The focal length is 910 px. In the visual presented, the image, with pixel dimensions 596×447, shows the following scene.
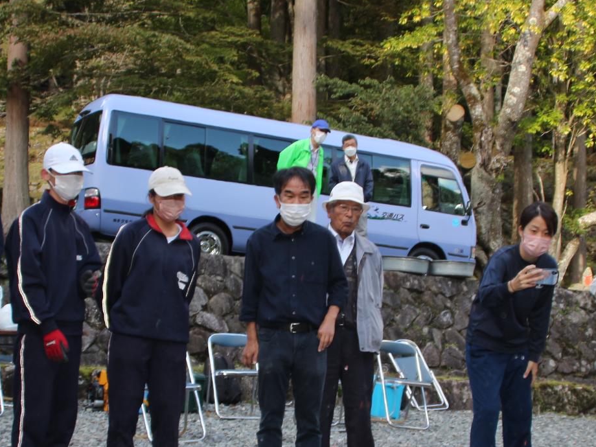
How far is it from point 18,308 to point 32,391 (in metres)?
0.47

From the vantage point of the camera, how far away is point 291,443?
311 inches

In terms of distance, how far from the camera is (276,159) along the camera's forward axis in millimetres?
14944

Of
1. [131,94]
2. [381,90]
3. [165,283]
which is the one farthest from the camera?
[381,90]

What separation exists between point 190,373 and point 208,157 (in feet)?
21.5

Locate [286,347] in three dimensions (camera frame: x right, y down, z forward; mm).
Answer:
(-72, 746, 5416)

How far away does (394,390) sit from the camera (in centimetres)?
1000

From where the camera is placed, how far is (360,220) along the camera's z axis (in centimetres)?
684

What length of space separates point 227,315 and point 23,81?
24.7ft

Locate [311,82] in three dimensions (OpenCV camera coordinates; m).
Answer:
(0.25, -2.69, 17.86)

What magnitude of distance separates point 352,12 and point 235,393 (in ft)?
47.9

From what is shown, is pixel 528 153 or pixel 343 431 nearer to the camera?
pixel 343 431

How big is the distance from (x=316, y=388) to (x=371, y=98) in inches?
543

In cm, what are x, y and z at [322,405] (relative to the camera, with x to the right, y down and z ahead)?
(17, 124, 610)

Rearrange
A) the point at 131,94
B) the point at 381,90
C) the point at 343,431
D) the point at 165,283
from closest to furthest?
1. the point at 165,283
2. the point at 343,431
3. the point at 131,94
4. the point at 381,90

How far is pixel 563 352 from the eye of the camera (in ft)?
42.1

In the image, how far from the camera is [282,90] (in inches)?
807

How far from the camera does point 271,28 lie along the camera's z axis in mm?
21585

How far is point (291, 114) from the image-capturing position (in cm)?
1810

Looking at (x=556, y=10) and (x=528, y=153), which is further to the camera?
(x=528, y=153)

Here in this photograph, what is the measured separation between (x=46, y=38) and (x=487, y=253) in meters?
8.27

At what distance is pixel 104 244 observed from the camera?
41.6 ft

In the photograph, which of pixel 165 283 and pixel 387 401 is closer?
pixel 165 283
